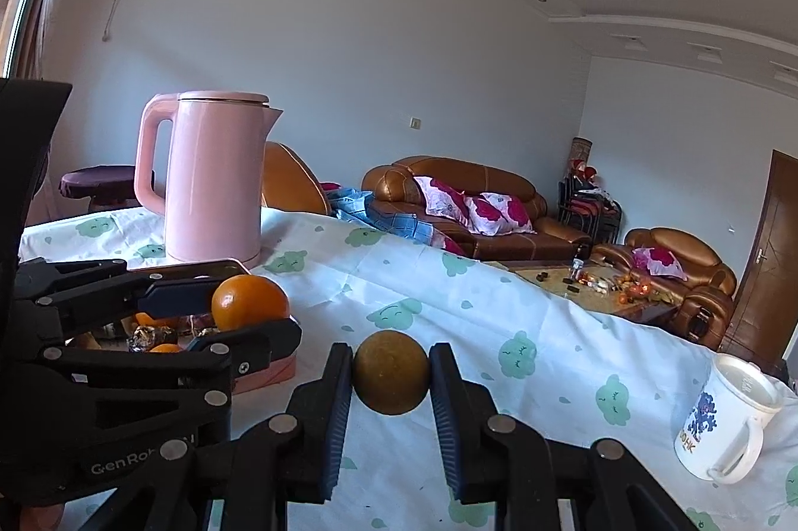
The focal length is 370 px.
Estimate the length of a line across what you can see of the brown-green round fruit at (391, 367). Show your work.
Physical span ≈ 2.8 cm
Edge pixels: (391, 330), (391, 415)
Span in pixels = 415 - 330 = 85 px
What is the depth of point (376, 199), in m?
2.63
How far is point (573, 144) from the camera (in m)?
4.11
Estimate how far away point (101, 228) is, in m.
0.42
